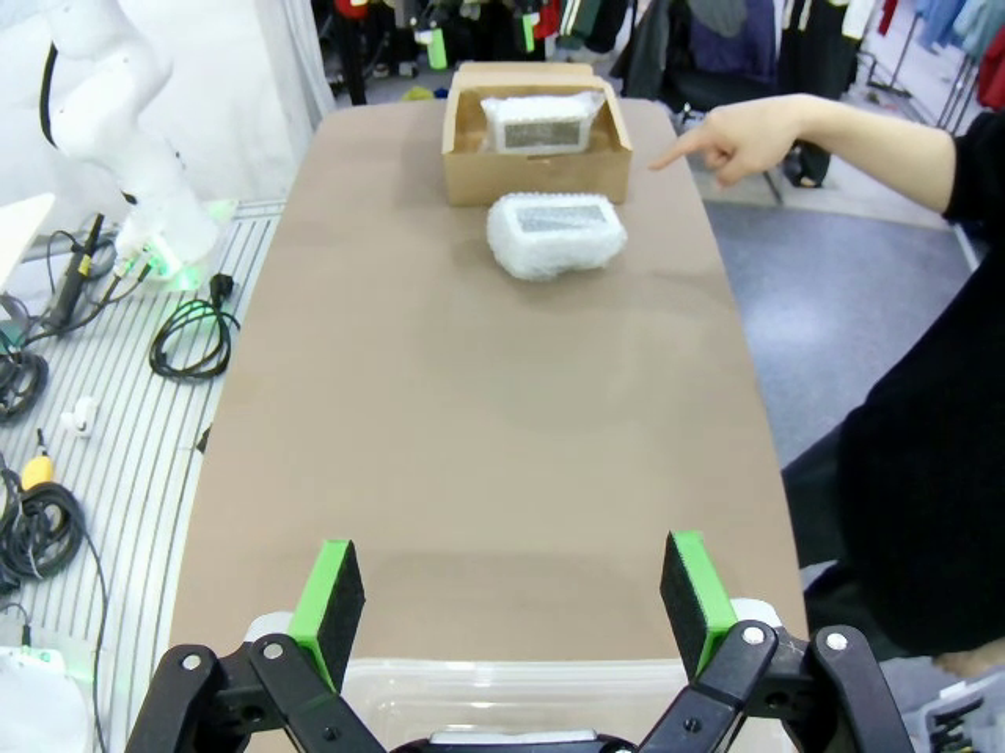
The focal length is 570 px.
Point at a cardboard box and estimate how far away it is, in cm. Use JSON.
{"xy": [467, 171], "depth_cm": 70.2}
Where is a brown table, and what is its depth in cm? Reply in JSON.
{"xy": [473, 408], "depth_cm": 57.7}
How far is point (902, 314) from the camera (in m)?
1.854
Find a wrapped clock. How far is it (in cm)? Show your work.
Location: (553, 234)
Opposite edges: (487, 236), (625, 236)
Apparent size = 625 − 487 = 138 px
True size ≈ 16.0 cm
Distance from the camera = focal length × true size / apparent size = 570 × 16.0 / 138 = 66.1 cm
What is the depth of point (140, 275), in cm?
83.4
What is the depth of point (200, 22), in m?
1.369
